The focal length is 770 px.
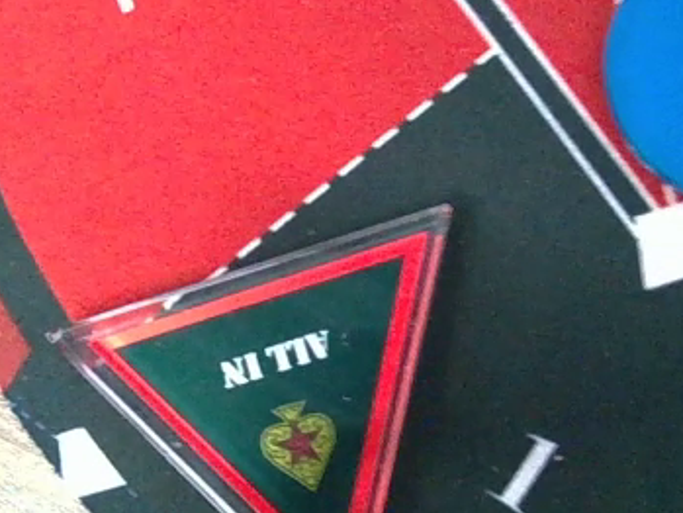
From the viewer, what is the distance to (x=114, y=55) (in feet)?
0.468

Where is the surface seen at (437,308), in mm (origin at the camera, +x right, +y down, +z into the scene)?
(16, 9, 129)

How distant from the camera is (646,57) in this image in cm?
12.8

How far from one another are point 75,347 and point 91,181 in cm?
3.0

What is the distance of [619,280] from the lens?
127 millimetres

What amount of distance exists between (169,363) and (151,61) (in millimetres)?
55

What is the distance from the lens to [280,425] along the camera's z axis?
0.129m

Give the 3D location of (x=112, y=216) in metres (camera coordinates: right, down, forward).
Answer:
(-0.041, -0.007, 0.138)

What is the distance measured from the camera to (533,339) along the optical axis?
0.416ft

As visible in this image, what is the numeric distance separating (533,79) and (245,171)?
5.2 centimetres

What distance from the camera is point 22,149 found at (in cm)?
14.2

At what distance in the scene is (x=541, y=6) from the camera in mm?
135

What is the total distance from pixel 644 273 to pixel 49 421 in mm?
106

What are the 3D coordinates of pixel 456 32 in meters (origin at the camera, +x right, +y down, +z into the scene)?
(0.020, -0.039, 0.136)

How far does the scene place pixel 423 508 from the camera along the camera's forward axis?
0.125m

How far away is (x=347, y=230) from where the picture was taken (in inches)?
5.23

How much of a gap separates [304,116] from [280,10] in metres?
0.020

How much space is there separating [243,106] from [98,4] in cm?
3.4
